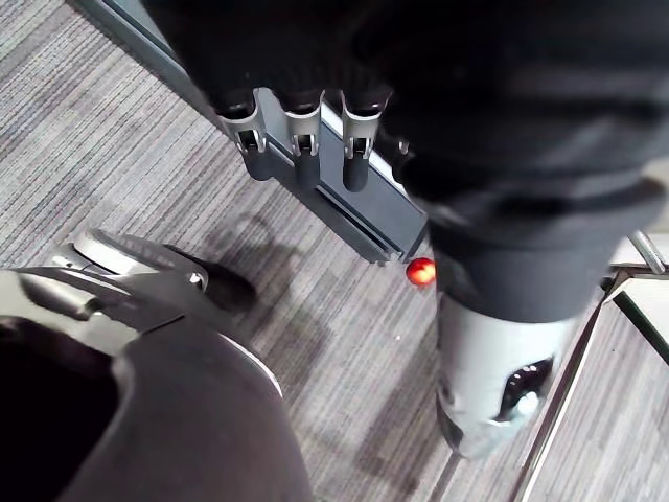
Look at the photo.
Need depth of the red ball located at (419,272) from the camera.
63.5 cm
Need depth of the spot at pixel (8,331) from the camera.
12.6 cm
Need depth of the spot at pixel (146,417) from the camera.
11.1 cm
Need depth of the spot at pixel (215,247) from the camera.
56.4 cm
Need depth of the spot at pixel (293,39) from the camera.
7.0 cm
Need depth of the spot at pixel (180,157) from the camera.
54.8 cm
